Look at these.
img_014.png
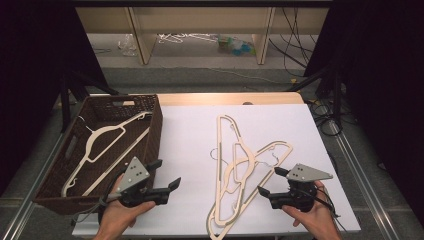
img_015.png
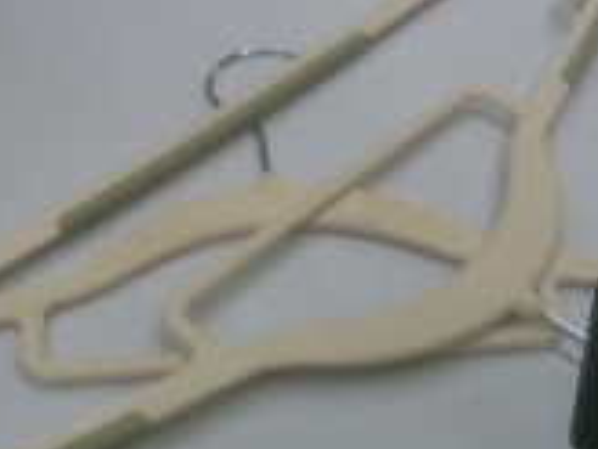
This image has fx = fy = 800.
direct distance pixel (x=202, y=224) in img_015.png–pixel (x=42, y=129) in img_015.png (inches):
3
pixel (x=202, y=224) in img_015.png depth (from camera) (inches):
10
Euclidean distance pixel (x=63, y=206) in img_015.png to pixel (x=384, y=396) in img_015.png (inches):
5
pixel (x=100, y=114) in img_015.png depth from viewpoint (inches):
12
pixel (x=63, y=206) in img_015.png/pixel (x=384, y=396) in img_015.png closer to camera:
pixel (x=384, y=396) in img_015.png
